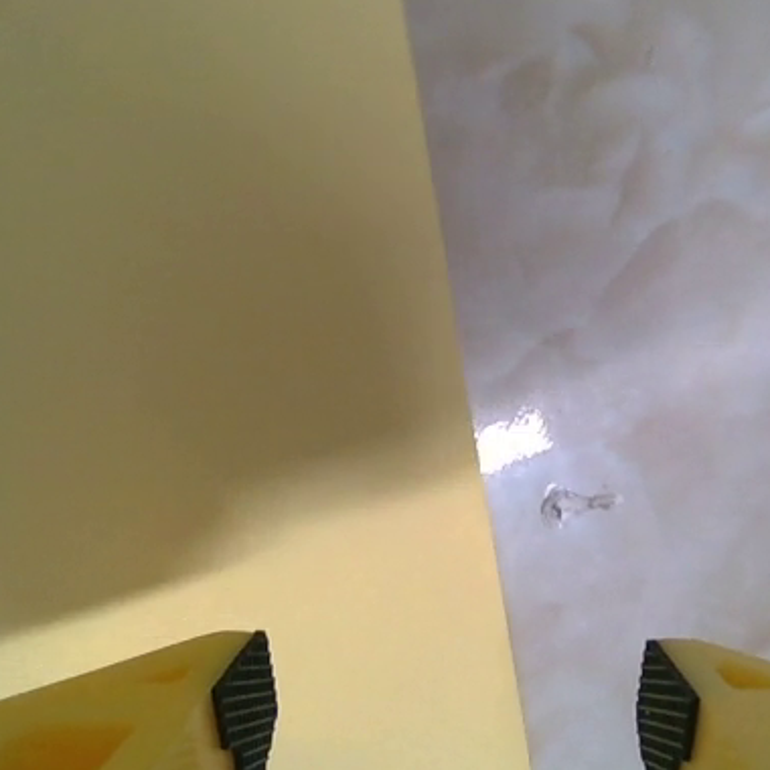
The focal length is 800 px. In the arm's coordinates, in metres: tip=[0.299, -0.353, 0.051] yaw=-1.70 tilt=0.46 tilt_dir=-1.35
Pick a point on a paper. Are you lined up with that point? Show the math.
Paper: pixel (120, 254)
Going straight down, the gripper lands at: (365, 548)
Error right in the picture ≈ -0.029 m
Error up in the picture ≈ 0.047 m
Picture right, in the arm's axes = (cos(yaw), sin(yaw)) = (cos(-1.70), sin(-1.70)) = (-0.129, -0.992)
Picture up, in the arm's axes = (-sin(yaw), cos(yaw)) = (0.992, -0.129)
Move = error right · picture right + error up · picture up = -0.029 · (-0.129, -0.992) + 0.047 · (0.992, -0.129) = (0.050, 0.023) m
New position = tip + move = (0.299, -0.353) + (0.050, 0.023) = (0.349, -0.330) m
Distance to move = √(0.050² + 0.023²) = 0.055 m
Lined up (within 0.02 m)? 0.055 ≥ 0.02, so no
